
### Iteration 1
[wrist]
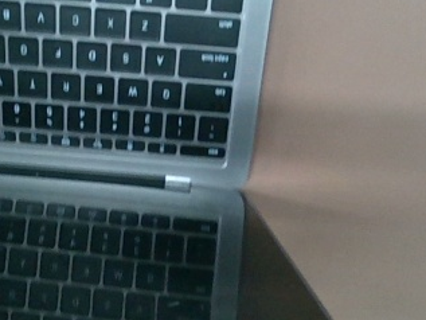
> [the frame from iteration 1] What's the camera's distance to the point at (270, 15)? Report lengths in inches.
11.1 in

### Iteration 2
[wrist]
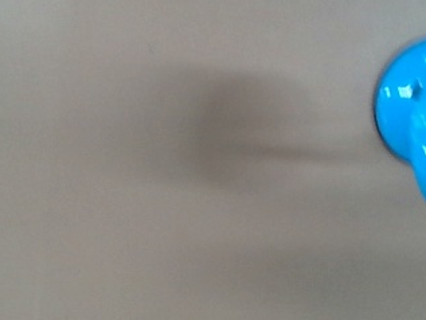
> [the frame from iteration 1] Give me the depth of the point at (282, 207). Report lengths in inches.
13.0 in
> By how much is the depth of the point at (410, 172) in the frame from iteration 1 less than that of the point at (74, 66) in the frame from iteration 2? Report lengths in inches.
7.3 in
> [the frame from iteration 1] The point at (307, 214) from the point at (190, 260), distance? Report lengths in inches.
5.3 in
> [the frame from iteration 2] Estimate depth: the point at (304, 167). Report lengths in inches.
22.3 in
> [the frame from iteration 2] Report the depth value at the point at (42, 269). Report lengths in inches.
21.5 in
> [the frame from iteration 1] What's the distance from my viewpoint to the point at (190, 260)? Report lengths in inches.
8.5 in
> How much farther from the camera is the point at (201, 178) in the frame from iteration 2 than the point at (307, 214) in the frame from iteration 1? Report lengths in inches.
8.7 in
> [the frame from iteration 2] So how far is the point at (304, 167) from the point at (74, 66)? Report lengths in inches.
10.3 in
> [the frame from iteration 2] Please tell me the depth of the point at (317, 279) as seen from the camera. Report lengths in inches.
23.3 in
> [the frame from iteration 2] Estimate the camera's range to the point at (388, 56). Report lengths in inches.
21.8 in
